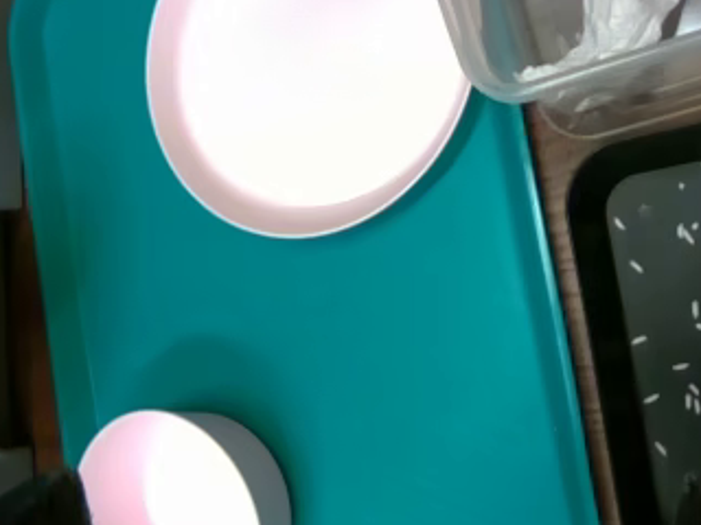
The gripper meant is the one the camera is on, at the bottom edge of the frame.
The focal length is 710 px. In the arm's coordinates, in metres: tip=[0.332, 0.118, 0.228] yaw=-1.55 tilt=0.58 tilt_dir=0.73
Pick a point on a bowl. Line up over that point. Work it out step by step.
Bowl: pixel (180, 475)
Going straight down, the gripper lands at: (592, 330)
Offset right in the image ≈ -0.216 m
Offset up in the image ≈ -0.090 m
Image right, in the arm's axes = (cos(yaw), sin(yaw)) = (cos(-1.55), sin(-1.55)) = (0.021, -1.000)
Image up, in the arm's axes = (-sin(yaw), cos(yaw)) = (1.000, 0.021)
Move = offset right × image right + offset up × image up = -0.216 × (0.021, -1.000) + (-0.090) × (1.000, 0.021) = (-0.095, 0.214) m
Goal = tip + move = (0.332, 0.118) + (-0.095, 0.214) = (0.237, 0.332) m
Length of the move = √((-0.095)² + 0.214²) = 0.234 m
Lined up to begin with (within 0.02 m)? 0.234 ≥ 0.02, so no
